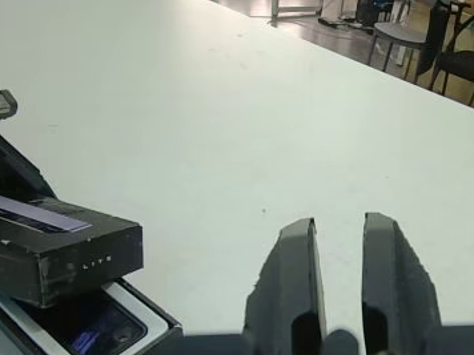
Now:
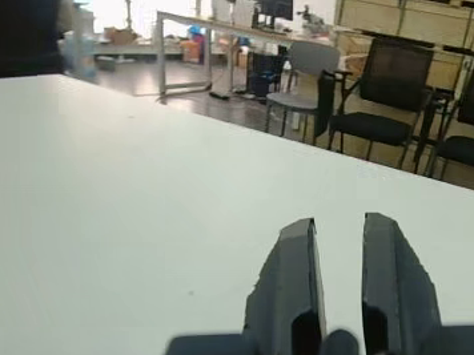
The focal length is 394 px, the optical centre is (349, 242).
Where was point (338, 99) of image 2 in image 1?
[450, 34]
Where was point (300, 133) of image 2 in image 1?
[402, 69]
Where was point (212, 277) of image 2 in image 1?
[296, 199]
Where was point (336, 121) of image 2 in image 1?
[443, 59]
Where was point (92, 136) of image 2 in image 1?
[207, 53]
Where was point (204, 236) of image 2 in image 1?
[294, 160]
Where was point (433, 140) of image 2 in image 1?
out of view
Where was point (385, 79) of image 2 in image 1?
out of view
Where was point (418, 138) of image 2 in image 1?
out of view
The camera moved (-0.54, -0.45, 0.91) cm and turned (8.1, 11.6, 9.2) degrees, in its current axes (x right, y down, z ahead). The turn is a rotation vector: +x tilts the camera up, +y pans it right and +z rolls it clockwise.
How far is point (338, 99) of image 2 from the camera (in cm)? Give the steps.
In image 1: (450, 34)
Lens distortion: small
Corrected for the turn = (450, 34) rotated by (-8.1, -11.6, -9.2) degrees = (338, 98)
Disparity in y = 98 - 99 = -1 px, too small to triangulate
Estimated depth ≈ 266.9 cm
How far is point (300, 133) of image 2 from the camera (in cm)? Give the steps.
In image 1: (402, 69)
Lens distortion: small
Corrected for the turn = (402, 69) rotated by (-8.1, -11.6, -9.2) degrees = (299, 132)
Disparity in x = 299 - 300 = -1 px, too small to triangulate
Estimated depth ≈ 295.4 cm
